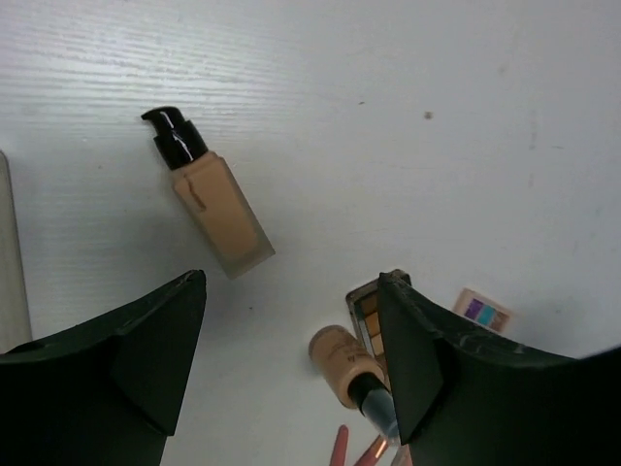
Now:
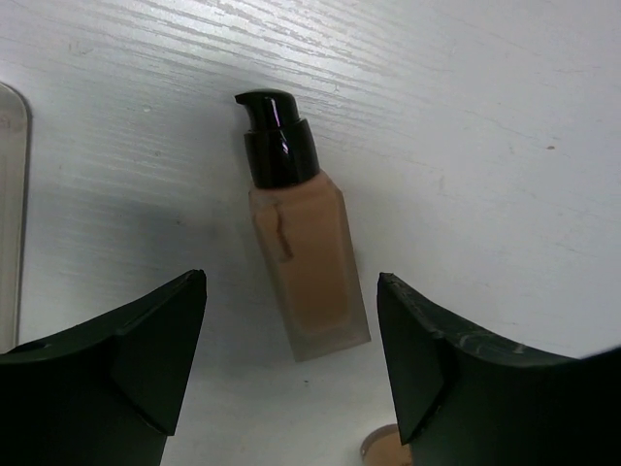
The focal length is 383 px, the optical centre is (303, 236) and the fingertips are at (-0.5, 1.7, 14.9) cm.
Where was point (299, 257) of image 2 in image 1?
[210, 207]
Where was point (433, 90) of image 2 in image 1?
[271, 85]
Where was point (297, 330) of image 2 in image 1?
[225, 258]
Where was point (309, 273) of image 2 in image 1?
[219, 215]
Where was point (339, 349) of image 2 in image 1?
[256, 263]
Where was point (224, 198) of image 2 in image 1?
[152, 185]
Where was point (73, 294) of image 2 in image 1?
[64, 282]
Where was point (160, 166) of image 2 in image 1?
[104, 175]
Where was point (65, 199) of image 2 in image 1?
[43, 213]
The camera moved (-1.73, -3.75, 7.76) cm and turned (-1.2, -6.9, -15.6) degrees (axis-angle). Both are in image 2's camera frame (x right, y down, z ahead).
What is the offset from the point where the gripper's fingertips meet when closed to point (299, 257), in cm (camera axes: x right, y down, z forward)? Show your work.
Match in image 1: (210, 207)
Lens distortion: small
Corrected for the turn = (210, 207) rotated by (1.2, 6.9, 15.6) degrees = (269, 182)
Disparity in y = 182 − 257 = -75 px
Pixels from centre = 182 − 236 = -54 px
Depth = (focal length × move down − pixels from centre × move ahead) / disparity = (383 × (-3.75) − (-54) × 7.76) / (-75) = (-1436.25 − (-419.04)) / (-75) = -1017.21 / (-75) = 13.6 cm
Right of the camera = (x − centre x) × depth / focal length = (299 − 303) × 13.6 / 383 = -0.1 cm
Down from the camera = (y − centre y) × depth / focal length = (257 − 236) × 13.6 / 383 = 0.7 cm
Offset = (right, down, depth) − fingertips = (-0.1, 0.7, 13.6) − (-0.5, 1.7, 14.9) = (0.4, -1.0, -1.3) cm
Is that point where the fingertips would close? maybe
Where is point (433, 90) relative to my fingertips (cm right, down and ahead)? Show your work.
Match in image 1: (271, 85)
Lens distortion: small
Corrected for the turn = (271, 85) rotated by (1.2, 6.9, 15.6) degrees = (360, 78)
Disparity in x = 360 − 433 = -73 px
Pixels from centre = 360 − 303 = 57 px
Depth = (focal length × move right − pixels from centre × move ahead) / disparity = (383 × (-1.73) − 57 × 7.76) / (-73) = (-662.59 − 442.32) / (-73) = -1104.91 / (-73) = 15.1 cm
Right of the camera = (x − centre x) × depth / focal length = (433 − 303) × 15.1 / 383 = 5.1 cm
Down from the camera = (y − centre y) × depth / focal length = (90 − 236) × 15.1 / 383 = -5.8 cm
Offset = (right, down, depth) − fingertips = (5.1, -5.8, 15.1) − (-0.5, 1.7, 14.9) = (5.6, -7.5, 0.2) cm
Is that point where the fingertips would close? no
